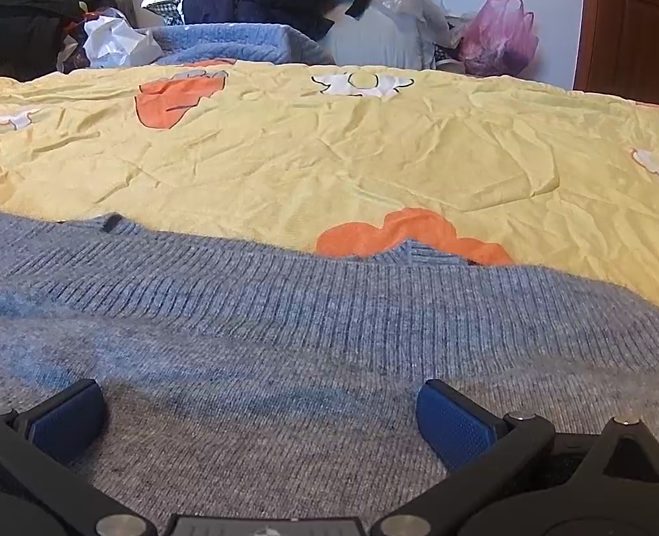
1. Depth of the point at (615, 283) from the viewer in centimetres?
20.9 centimetres
2. Answer this for the image: the point at (452, 283) closer to the camera than the point at (3, 102)?
Yes
3. Camera-to-point at (133, 319) range in centimetres?
17.7 centimetres
4. Which sits in front relative to the camera, the point at (586, 354) or the point at (638, 281)?
The point at (586, 354)
5. is the camera less than 30 centimetres away from the point at (214, 319)
Yes
